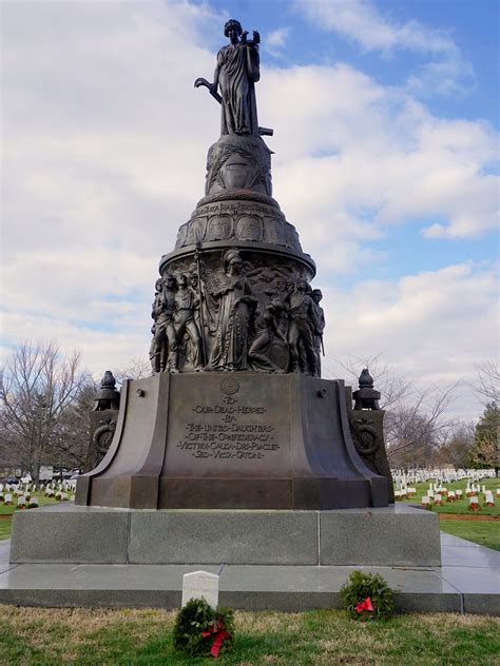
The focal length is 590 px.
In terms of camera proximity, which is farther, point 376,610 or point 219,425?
point 219,425

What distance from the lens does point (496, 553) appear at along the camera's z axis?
9.13m

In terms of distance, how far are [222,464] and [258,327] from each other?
262cm

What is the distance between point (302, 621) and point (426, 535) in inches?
107

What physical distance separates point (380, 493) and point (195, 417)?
322cm

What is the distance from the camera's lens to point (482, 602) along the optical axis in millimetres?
6270

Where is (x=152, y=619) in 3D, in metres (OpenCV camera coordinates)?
(-0.98, 2.89, 5.98)

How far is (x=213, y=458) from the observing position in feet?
29.6

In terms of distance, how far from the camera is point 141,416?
10.1 meters

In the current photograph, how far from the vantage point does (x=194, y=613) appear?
16.8 ft

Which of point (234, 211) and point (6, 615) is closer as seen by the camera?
point (6, 615)

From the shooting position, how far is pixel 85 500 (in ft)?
31.4

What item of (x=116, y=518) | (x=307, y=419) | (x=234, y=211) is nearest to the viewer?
(x=116, y=518)

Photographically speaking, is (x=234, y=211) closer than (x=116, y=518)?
No

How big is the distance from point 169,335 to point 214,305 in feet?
3.24

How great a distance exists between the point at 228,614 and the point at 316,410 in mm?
5076

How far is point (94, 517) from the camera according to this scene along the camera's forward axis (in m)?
8.06

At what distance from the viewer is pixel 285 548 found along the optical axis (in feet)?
25.8

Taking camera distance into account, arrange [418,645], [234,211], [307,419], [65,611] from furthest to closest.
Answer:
1. [234,211]
2. [307,419]
3. [65,611]
4. [418,645]

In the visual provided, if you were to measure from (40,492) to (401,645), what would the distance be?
33407mm

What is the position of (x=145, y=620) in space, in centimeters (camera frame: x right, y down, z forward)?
(-105, 288, 593)

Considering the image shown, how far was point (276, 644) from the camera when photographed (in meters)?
5.23

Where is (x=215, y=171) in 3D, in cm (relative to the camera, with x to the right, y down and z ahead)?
(-76, -357, 1308)
